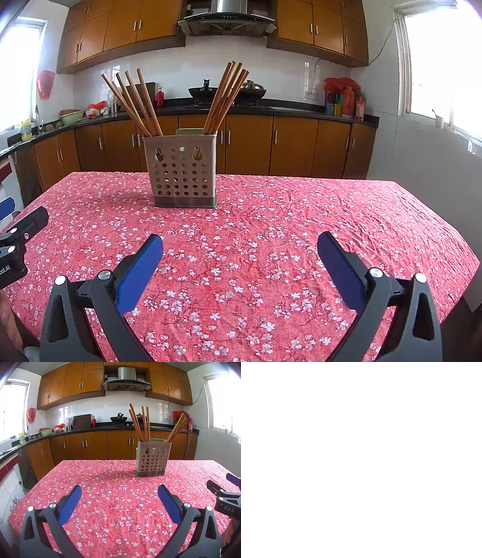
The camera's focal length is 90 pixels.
What's the straight distance from the red floral tablecloth seen at (118, 497) over to the wok seen at (118, 419)?
Options: 4.8 feet | 1.0 feet | 2.2 feet | 0.5 feet
4.8 feet

Depth-wise, which is further back, the beige perforated utensil holder seen at (152, 458) or the wok seen at (118, 419)?
Options: the beige perforated utensil holder | the wok
the wok

Give the 3D distance separating the spot at pixel (191, 490) and the beige perforated utensil holder seen at (152, 458).
Options: 0.7 feet | 6.0 feet | 1.4 feet | 2.9 feet
0.7 feet

How much distance lies between the spot at pixel (142, 390) and the spot at pixel (91, 436), point to point?
Options: 7.2 feet | 4.8 feet
4.8 feet

Which sits further from the lens, the spot at pixel (76, 397) or the red floral tablecloth seen at (118, 497)?
Options: the red floral tablecloth seen at (118, 497) | the spot at pixel (76, 397)
the spot at pixel (76, 397)

is the spot at pixel (191, 490) nearer to camera compared to the spot at pixel (142, 390)
Options: No | Yes
Yes

